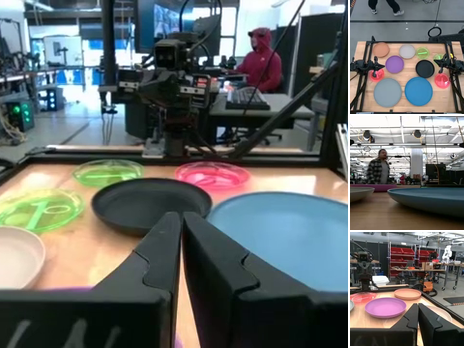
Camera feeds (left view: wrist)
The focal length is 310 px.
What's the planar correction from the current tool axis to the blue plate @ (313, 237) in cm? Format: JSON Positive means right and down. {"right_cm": 21.8, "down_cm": 17.6}
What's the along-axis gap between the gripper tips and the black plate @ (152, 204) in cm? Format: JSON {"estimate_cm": 40.6}
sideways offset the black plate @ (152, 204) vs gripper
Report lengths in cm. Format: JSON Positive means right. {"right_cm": -1.2}
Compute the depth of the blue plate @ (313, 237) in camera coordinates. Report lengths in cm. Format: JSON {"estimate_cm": 44.2}
